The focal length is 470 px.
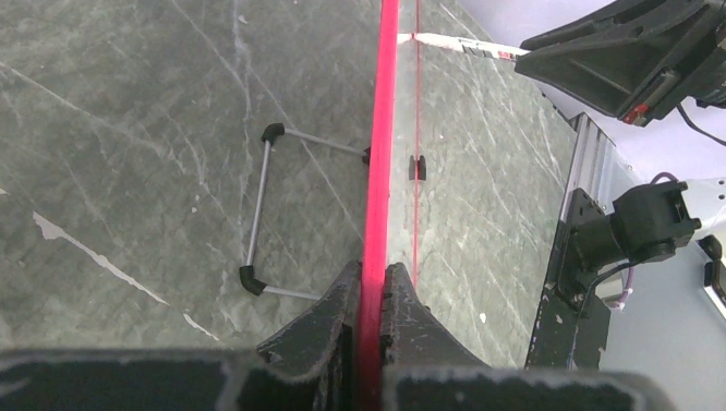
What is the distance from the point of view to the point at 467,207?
1.778ft

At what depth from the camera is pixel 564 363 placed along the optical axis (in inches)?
20.79

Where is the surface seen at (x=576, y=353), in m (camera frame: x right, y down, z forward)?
(0.257, 0.179, 0.544)

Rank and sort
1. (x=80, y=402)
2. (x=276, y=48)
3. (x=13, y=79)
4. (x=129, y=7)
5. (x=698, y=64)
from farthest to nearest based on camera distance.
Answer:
1. (x=276, y=48)
2. (x=129, y=7)
3. (x=13, y=79)
4. (x=698, y=64)
5. (x=80, y=402)

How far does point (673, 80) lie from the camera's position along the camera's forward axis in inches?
11.23

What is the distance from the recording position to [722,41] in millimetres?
247

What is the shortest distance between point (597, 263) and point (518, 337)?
0.580 feet

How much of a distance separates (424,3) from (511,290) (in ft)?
1.331

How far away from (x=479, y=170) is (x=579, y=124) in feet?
1.019

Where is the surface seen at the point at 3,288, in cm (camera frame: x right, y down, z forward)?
(-21.1, 4.9, 28.9)

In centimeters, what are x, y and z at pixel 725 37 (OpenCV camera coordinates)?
(19.9, -9.2, 24.4)

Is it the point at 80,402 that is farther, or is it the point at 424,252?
the point at 424,252

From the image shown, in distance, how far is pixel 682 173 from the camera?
0.802 metres

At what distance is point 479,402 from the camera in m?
0.032

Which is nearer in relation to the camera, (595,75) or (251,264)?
(595,75)

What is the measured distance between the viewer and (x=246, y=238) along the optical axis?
1.254 ft

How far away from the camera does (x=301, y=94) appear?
0.469 m

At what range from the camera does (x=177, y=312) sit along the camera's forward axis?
13.15 inches

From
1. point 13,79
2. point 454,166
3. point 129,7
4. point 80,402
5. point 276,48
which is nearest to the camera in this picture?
point 80,402

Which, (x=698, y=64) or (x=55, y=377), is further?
(x=698, y=64)

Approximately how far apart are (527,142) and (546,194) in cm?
8.2

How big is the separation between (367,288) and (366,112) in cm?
41.3

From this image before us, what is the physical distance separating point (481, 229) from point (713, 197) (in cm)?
26.0
